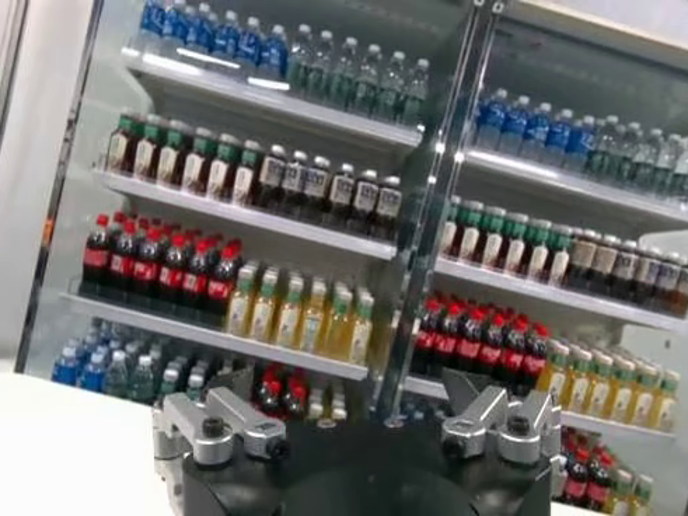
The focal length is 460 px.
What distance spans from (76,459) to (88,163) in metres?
1.113

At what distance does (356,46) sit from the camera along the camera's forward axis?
1463 millimetres

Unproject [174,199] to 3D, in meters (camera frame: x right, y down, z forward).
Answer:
(-0.479, -0.163, 1.284)

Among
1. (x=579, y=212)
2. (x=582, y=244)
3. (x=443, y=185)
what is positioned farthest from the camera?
(x=579, y=212)

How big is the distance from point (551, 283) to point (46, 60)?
6.700 ft

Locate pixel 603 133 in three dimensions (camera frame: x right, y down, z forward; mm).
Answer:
(816, -390, 1495)

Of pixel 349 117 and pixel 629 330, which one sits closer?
pixel 349 117

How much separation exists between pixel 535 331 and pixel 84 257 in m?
1.362

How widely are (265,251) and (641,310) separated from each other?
1.207 meters

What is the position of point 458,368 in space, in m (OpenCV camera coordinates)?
(0.344, 0.331, 1.401)

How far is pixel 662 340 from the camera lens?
161.8 centimetres

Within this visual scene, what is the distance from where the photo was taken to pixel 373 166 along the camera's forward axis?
5.366 feet

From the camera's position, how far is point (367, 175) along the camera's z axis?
4.586ft

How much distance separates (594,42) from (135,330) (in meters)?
1.651

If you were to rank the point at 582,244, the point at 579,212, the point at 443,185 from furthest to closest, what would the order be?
the point at 579,212, the point at 582,244, the point at 443,185

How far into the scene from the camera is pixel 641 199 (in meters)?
1.480

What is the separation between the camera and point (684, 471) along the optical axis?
4.604 ft

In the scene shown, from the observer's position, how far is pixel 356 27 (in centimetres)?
147.1

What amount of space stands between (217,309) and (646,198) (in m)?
1.364

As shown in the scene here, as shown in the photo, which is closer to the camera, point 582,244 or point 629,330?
point 582,244

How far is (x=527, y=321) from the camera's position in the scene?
4.952 ft

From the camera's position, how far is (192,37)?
4.592ft

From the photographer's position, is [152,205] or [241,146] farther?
[152,205]
